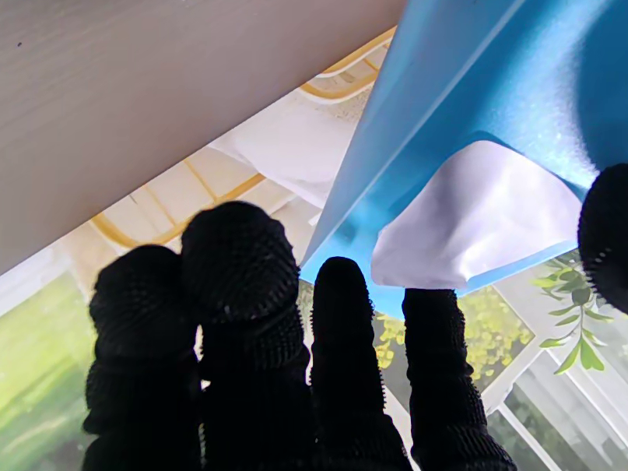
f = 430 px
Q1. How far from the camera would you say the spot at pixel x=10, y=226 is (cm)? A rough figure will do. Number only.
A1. 37

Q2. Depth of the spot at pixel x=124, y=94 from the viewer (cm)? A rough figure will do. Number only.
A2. 30

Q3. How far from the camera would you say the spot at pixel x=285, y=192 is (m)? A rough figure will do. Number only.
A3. 0.51

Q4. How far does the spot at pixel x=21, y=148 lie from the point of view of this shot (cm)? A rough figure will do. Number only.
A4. 28

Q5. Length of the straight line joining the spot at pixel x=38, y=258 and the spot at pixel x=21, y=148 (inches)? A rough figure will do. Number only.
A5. 9

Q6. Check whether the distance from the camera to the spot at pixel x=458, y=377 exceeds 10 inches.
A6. No.

